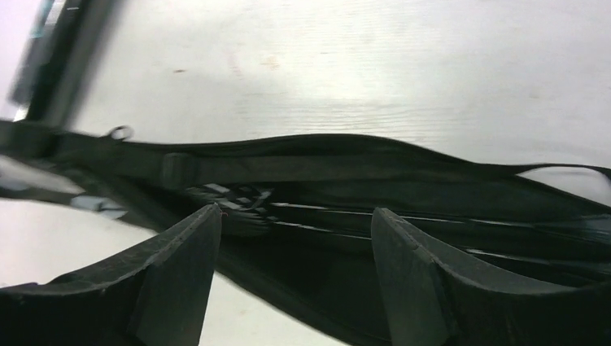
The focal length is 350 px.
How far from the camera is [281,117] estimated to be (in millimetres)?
383

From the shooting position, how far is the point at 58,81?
43.5cm

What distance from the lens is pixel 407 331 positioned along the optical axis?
0.335 ft

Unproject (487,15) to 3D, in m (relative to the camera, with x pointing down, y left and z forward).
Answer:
(-0.141, -0.163, 0.314)

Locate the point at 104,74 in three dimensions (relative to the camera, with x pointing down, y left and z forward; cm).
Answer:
(-13.4, 27.3, 47.2)

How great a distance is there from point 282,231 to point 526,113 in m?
0.247

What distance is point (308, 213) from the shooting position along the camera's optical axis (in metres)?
0.349

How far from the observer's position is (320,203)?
1.129 ft

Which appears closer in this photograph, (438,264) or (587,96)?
(438,264)

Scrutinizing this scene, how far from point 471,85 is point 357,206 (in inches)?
5.92

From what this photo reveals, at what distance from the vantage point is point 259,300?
1.291 feet

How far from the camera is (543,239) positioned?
29.4 centimetres

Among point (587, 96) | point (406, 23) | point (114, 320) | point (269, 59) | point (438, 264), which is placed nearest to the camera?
point (114, 320)

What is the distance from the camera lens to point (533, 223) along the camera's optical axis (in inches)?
11.61

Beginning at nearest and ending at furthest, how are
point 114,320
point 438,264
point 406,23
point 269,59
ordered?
point 114,320 → point 438,264 → point 406,23 → point 269,59

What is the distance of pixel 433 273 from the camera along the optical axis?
0.082m

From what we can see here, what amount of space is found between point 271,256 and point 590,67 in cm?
32.4

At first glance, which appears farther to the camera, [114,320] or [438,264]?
[438,264]

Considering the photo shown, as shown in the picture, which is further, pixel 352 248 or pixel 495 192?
pixel 352 248

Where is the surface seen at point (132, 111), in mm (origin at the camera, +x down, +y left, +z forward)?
(-81, 226, 455)

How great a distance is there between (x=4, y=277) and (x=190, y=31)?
48.9 cm

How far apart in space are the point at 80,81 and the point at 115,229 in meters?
0.206
